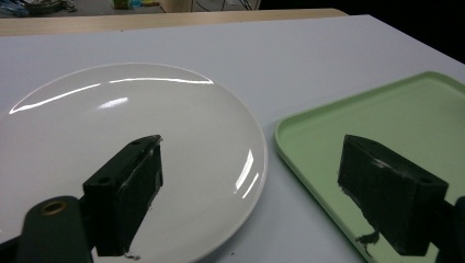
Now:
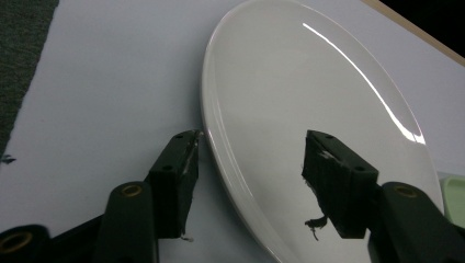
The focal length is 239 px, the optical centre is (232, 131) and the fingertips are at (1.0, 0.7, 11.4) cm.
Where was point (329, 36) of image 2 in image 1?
[143, 74]
